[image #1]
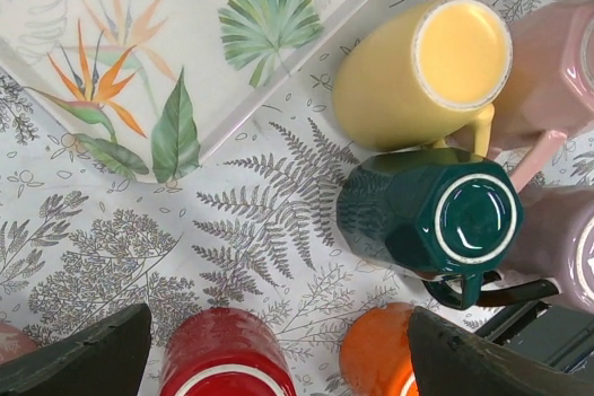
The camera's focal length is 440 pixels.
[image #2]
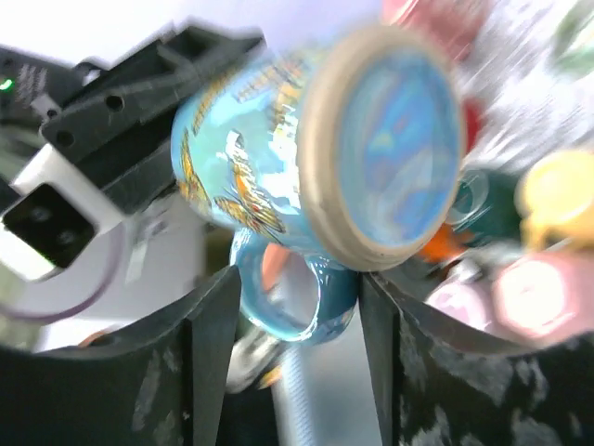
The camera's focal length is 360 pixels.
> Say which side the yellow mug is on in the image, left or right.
right
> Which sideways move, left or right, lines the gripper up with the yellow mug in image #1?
right
